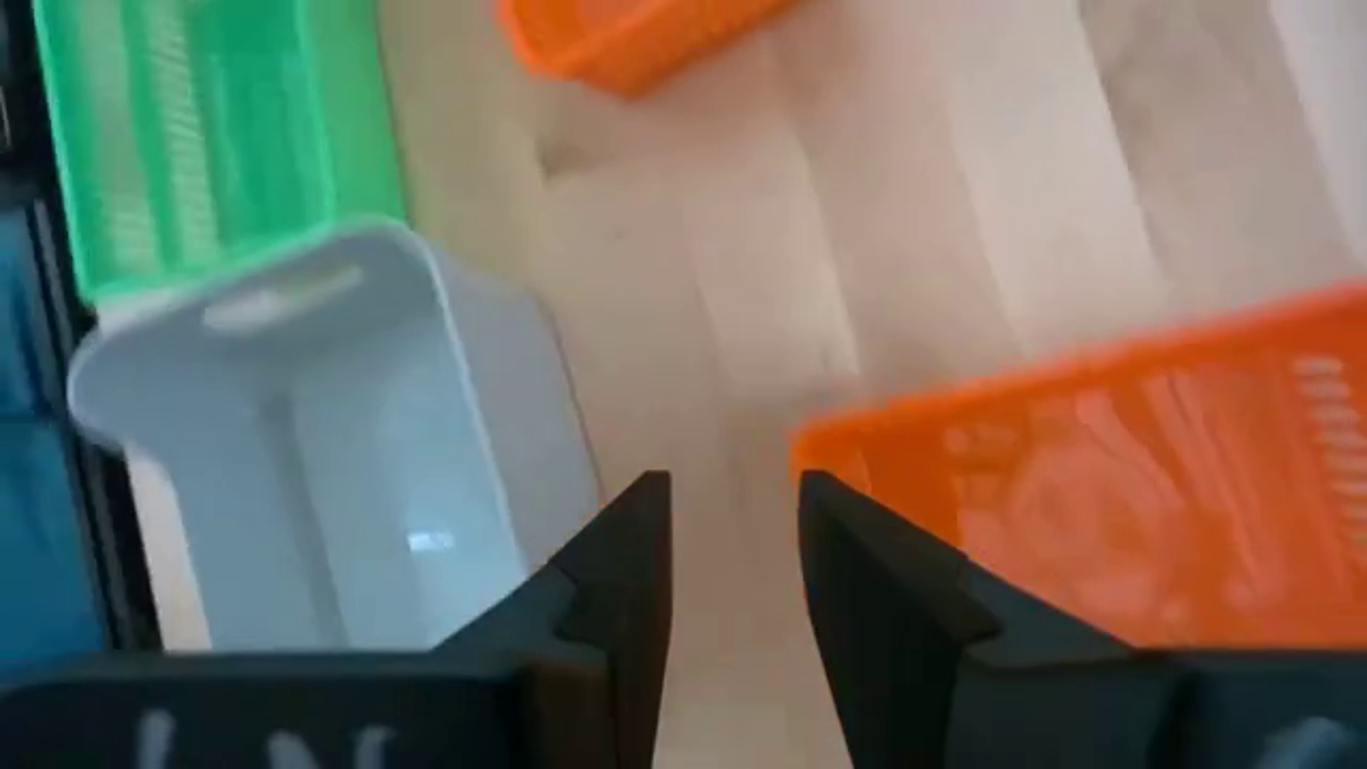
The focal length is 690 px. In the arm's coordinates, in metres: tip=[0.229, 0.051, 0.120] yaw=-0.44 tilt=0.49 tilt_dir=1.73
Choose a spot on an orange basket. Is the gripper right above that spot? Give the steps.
Orange basket: pixel (1141, 473)
Spot straight below the gripper: (824, 452)
Error right in the image ≈ 0.098 m
Error up in the image ≈ -0.006 m
Image right, in the arm's axes = (cos(yaw), sin(yaw)) = (cos(-0.44), sin(-0.44)) = (0.905, -0.426)
Image up, in the arm's axes = (-sin(yaw), cos(yaw)) = (0.426, 0.905)
Move = error right * image right + error up * image up = 0.098 * (0.905, -0.426) + (-0.006) * (0.426, 0.905) = (0.086, -0.047) m
Target = tip + move = (0.229, 0.051) + (0.086, -0.047) = (0.315, 0.004) m
Length of the move = sqrt(0.086^2 + (-0.047)^2) = 0.098 m
Lined up (within 0.02 m)? 0.098 >= 0.02, so no
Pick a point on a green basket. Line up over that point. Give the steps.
Green basket: pixel (221, 99)
Spot straight below the gripper: (824, 452)
Error right in the image ≈ -0.250 m
Error up in the image ≈ 0.146 m
Image right, in the arm's axes = (cos(yaw), sin(yaw)) = (cos(-0.44), sin(-0.44)) = (0.905, -0.426)
Image up, in the arm's axes = (-sin(yaw), cos(yaw)) = (0.426, 0.905)
Move = error right * image right + error up * image up = -0.250 * (0.905, -0.426) + 0.146 * (0.426, 0.905) = (-0.164, 0.239) m
Target = tip + move = (0.229, 0.051) + (-0.164, 0.239) = (0.065, 0.290) m
Length of the move = sqrt((-0.164)^2 + 0.239^2) = 0.290 m
Lined up already (within 0.02 m)? 0.290 >= 0.02, so no
